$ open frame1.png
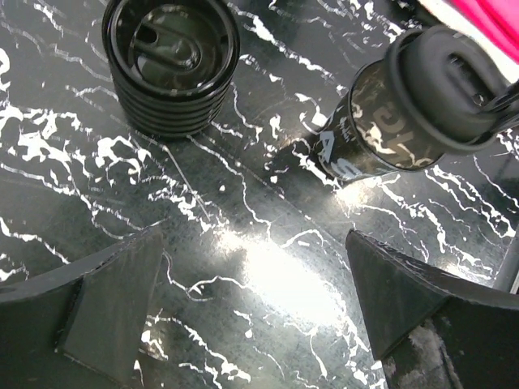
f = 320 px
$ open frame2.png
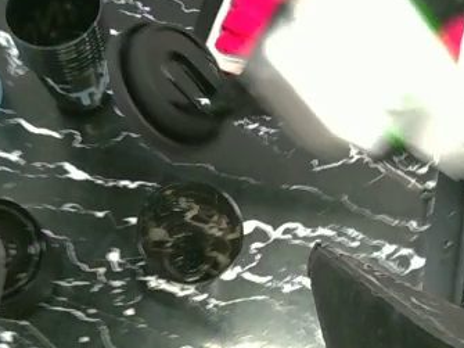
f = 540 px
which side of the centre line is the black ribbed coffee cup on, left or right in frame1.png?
Left.

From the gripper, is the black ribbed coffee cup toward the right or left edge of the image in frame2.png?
Left.

